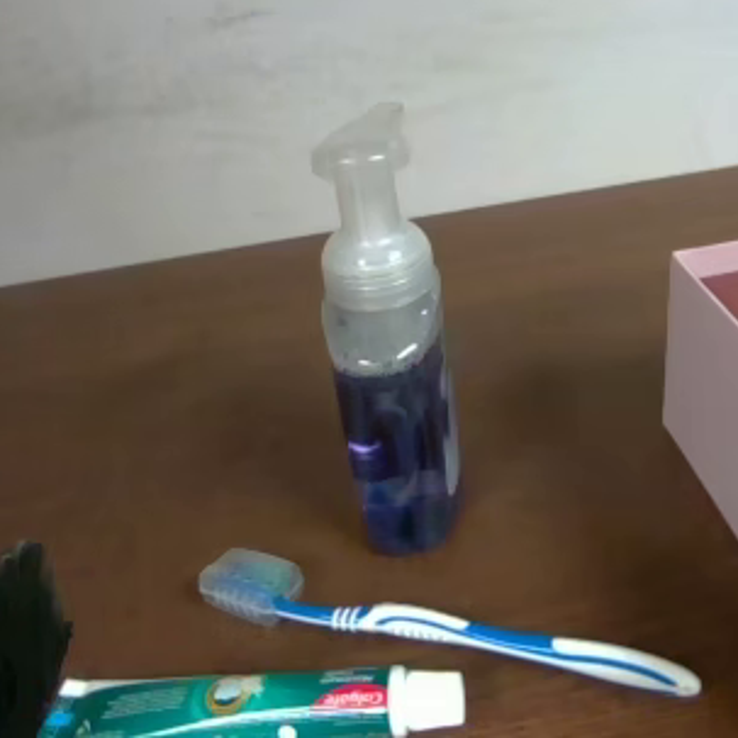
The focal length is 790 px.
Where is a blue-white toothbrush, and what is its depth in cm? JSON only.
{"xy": [247, 583], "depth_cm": 30.9}
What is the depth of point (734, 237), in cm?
54.8
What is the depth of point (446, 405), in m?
0.306
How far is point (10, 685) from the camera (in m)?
0.085
